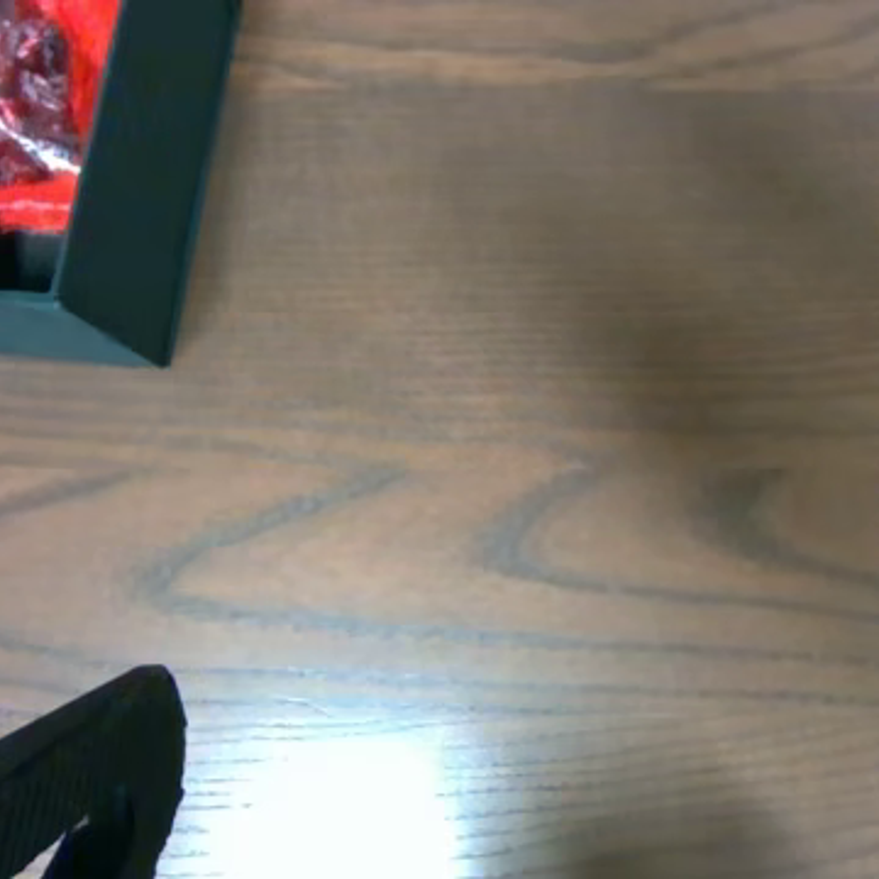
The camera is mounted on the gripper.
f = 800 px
Only counting the approach direction, the box at <69, 296> is forward of the fingertip plane by 18 cm.
In the photo, the box at <69, 296> is found to the left of the gripper.
